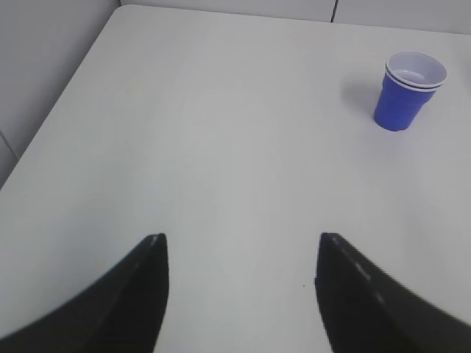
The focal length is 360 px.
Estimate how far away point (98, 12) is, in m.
0.646
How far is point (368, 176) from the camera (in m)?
0.446
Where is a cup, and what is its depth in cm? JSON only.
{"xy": [414, 75], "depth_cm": 48.1}
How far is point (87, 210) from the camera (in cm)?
40.4
